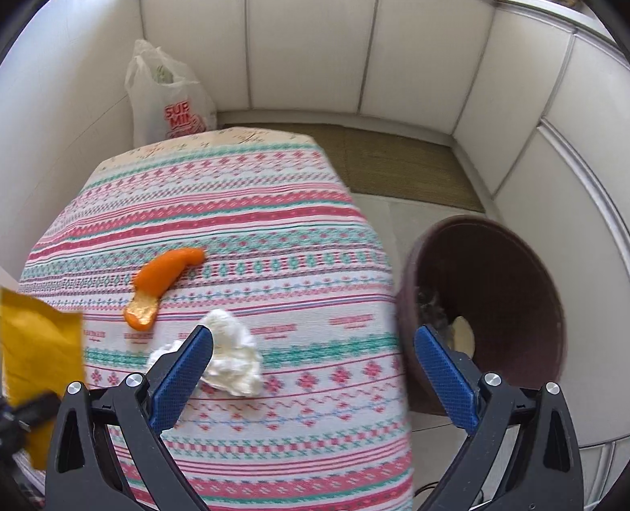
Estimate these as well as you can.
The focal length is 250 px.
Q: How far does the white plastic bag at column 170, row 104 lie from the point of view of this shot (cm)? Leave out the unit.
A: 58.4
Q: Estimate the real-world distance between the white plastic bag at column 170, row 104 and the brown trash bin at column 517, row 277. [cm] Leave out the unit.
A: 96.9
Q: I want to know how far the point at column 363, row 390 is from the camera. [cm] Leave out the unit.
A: 19.1
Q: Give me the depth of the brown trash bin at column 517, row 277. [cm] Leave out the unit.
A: 28.4
